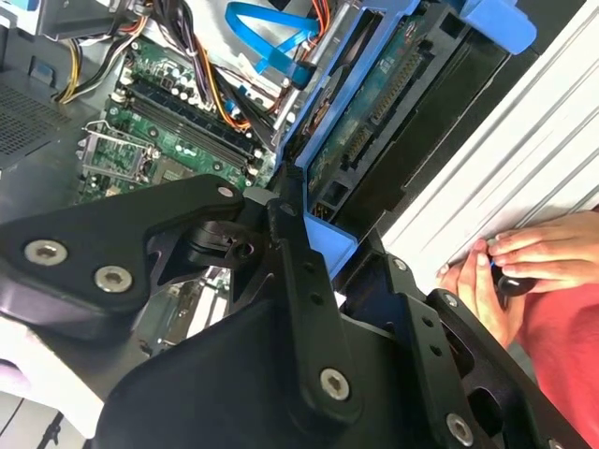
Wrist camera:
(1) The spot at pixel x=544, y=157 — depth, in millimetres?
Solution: approx. 417 millimetres
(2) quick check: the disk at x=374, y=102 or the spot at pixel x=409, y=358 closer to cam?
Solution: the spot at pixel x=409, y=358
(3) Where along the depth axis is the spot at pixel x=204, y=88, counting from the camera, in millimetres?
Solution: approx. 325 millimetres
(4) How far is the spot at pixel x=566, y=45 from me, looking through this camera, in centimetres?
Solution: approx. 35.7 centimetres
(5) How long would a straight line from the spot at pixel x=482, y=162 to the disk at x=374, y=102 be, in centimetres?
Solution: approx. 35.7 centimetres
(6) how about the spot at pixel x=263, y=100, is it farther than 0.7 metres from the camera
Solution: no
